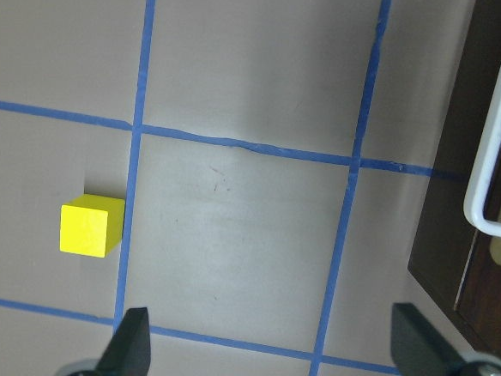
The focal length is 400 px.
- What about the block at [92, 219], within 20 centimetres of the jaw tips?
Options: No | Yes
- No
